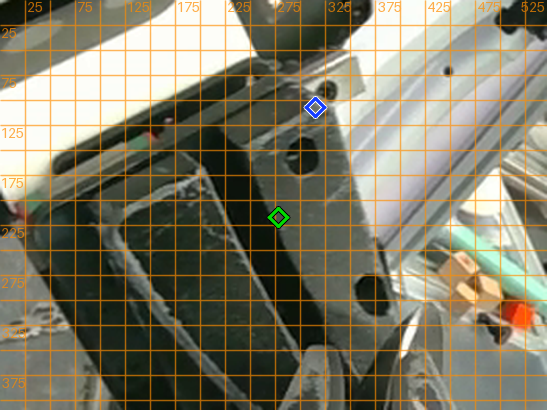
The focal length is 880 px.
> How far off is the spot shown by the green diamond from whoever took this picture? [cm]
~17.4 cm
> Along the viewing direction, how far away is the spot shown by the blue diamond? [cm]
~17.4 cm
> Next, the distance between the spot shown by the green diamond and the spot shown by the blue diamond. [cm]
~2.3 cm
